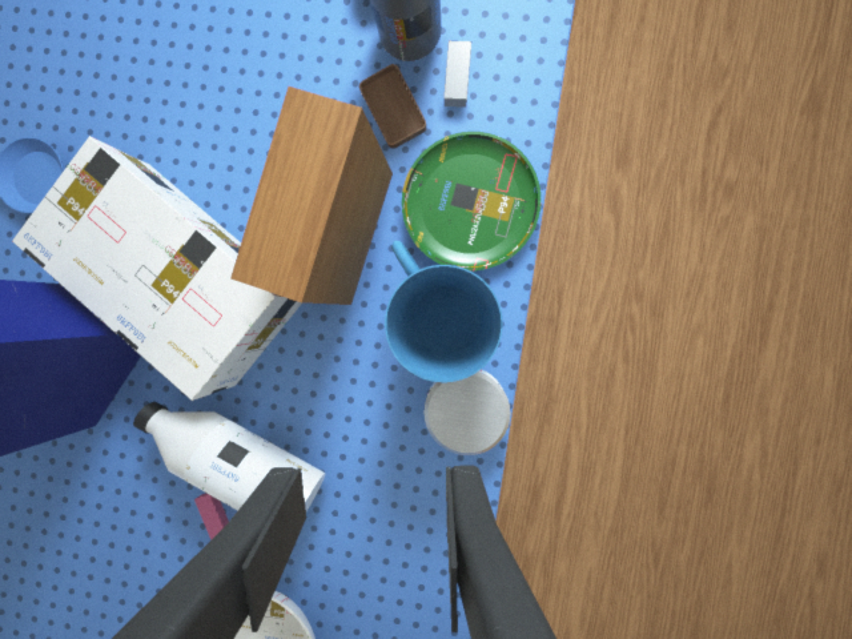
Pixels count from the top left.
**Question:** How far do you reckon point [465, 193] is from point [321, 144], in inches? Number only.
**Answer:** 6.9

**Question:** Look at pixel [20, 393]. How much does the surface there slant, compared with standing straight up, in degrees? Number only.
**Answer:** 0

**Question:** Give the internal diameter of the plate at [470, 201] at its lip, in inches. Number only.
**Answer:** 5.3

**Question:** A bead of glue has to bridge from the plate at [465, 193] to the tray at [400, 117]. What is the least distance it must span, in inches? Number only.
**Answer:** 0.8

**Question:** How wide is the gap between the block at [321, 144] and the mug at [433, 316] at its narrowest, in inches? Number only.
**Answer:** 1.5

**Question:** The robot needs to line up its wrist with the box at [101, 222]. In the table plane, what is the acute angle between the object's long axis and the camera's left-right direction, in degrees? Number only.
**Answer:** 40

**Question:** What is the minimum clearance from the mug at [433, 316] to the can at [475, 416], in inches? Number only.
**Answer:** 0.4

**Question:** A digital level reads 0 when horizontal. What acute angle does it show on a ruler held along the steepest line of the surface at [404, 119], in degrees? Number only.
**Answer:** 0

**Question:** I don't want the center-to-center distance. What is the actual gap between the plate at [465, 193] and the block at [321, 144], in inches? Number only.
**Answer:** 0.7

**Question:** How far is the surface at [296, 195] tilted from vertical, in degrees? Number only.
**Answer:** 90

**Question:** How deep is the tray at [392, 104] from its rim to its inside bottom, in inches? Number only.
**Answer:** 0.3

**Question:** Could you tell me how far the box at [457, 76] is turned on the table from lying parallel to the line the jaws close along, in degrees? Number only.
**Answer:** 84

